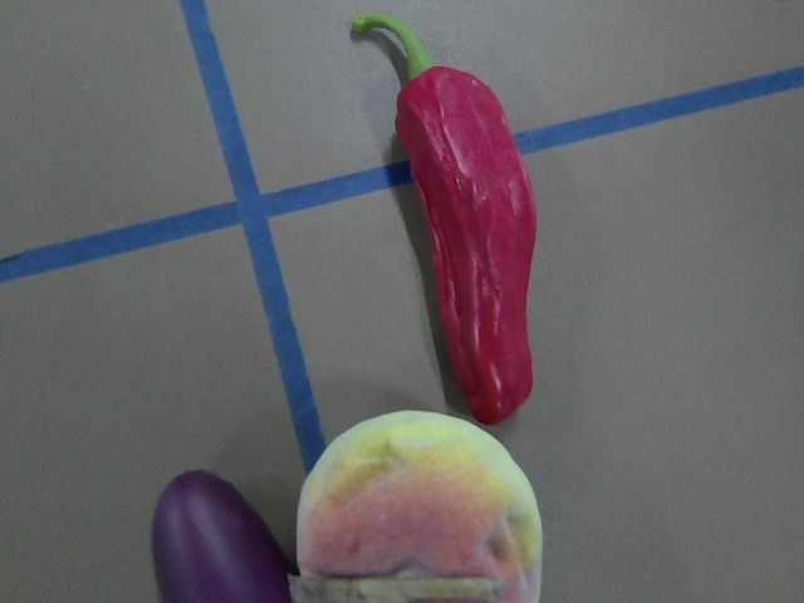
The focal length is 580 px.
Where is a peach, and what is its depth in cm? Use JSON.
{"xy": [421, 503], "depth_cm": 15.7}
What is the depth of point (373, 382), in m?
0.23
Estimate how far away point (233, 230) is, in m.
0.23
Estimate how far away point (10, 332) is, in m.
0.22
